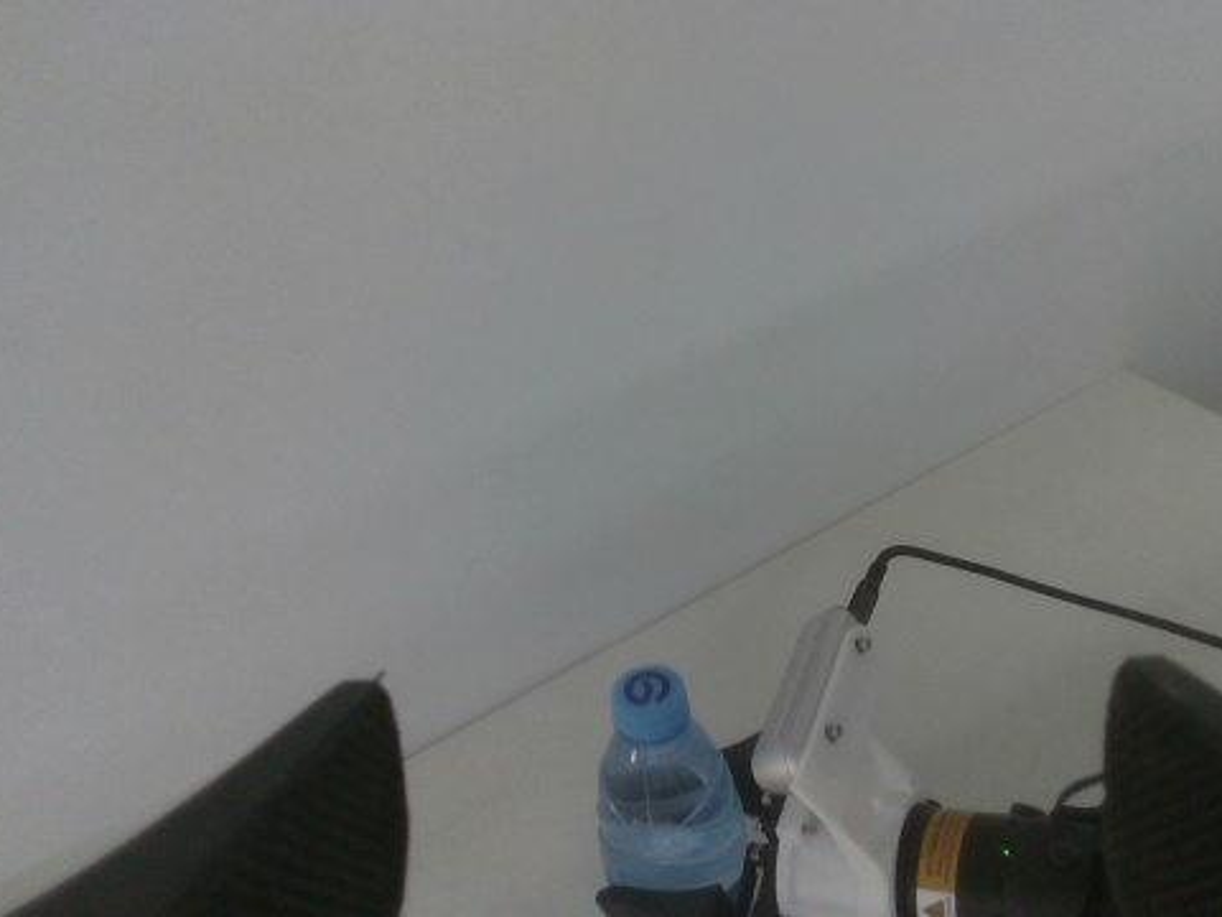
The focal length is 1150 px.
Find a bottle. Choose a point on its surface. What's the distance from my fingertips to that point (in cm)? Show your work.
Where the fingertips would meet: at (764, 741), depth ≈ 11.9 cm
Bottle: at (673, 829), depth ≈ 47.5 cm
Ahead = object depth - fingertip depth = 47.5 - 11.9 = 35.6 cm
Right of the fingertips ≈ -2.6 cm
Down from the fingertips ≈ 12.2 cm
Total distance = √(ahead² + right² + down²) = √(35.6² + (-2.6)² + 12.2²) = 37.7 cm
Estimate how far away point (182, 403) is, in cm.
49.4
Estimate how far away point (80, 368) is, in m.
0.46
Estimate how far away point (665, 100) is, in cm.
56.2
